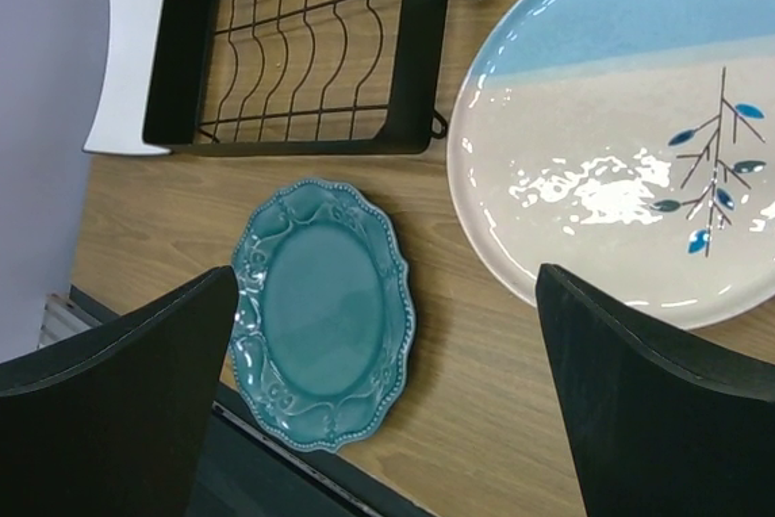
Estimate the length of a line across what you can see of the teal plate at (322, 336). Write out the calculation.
Real size ≈ 19.3 cm
Edge pixels: (316, 448), (328, 183)
Apparent size = √((328 − 316)² + (448 − 183)²) = 265 px
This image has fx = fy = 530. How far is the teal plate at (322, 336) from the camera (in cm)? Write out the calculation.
Depth = focal length × real size ÷ apparent size = 530 × 19.3 ÷ 265 = 38.6 cm
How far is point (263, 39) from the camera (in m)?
0.474
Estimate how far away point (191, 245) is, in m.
0.545
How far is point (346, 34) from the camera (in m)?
0.410
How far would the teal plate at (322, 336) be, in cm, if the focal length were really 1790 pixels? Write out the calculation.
Depth = focal length × real size ÷ apparent size = 1790 × 19.3 ÷ 265 = 130.4 cm
